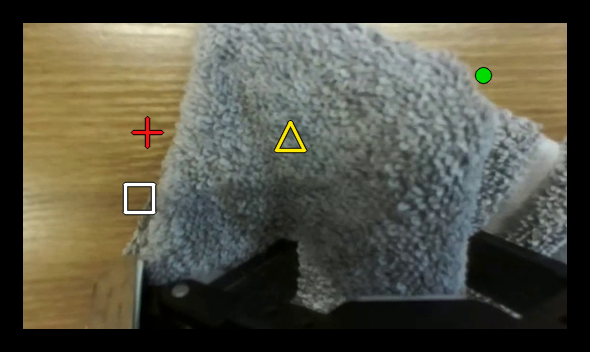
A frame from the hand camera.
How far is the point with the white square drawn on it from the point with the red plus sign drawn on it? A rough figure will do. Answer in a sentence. It comes to 25 mm.
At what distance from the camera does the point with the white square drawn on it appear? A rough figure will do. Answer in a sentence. It's about 138 mm away.
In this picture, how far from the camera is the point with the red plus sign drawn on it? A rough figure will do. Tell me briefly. Depth: 133 mm.
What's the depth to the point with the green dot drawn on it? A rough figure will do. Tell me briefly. 133 mm or so.
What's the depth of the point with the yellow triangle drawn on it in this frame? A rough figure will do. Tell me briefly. Looks like 113 mm.
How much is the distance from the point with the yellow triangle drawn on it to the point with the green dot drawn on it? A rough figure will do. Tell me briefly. Looks like 81 mm.
